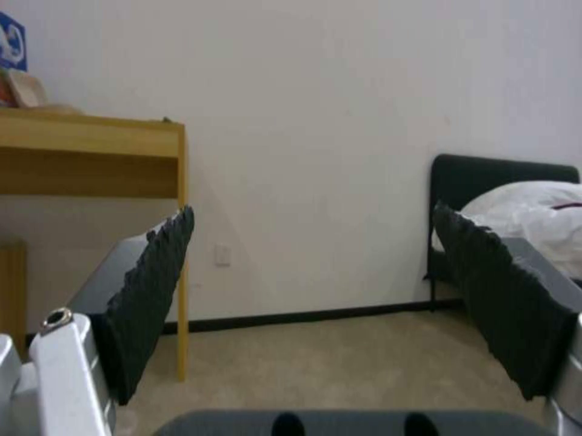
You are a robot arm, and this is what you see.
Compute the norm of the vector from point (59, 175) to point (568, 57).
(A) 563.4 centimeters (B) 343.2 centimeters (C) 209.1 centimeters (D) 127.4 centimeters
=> B
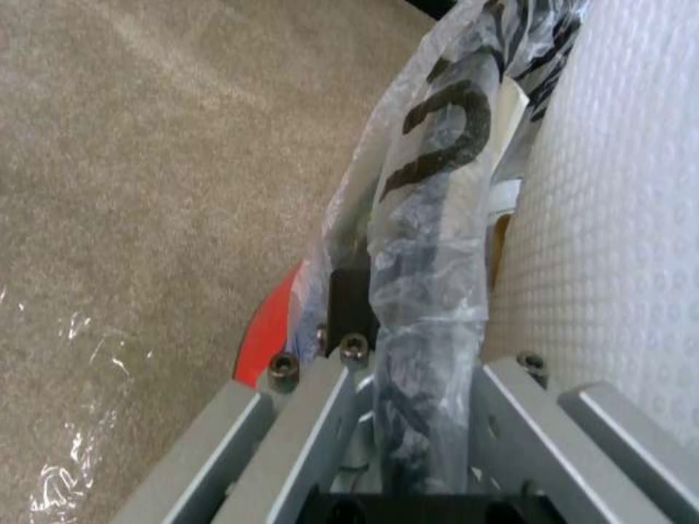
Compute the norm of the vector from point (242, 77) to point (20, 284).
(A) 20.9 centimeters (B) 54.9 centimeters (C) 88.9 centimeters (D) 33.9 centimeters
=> D
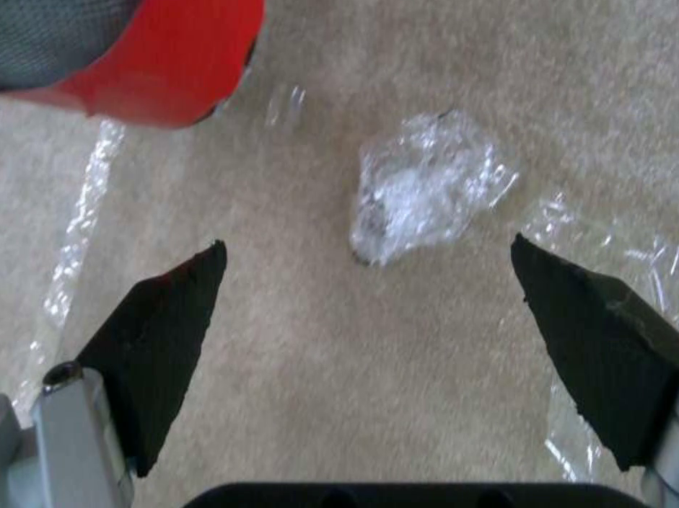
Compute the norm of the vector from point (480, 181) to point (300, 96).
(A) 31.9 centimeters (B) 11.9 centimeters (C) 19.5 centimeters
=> C
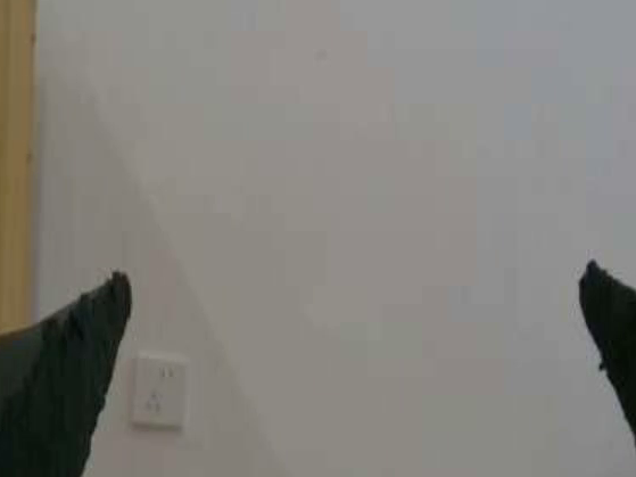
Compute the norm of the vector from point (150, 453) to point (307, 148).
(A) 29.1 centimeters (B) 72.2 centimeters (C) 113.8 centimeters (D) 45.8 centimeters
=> D
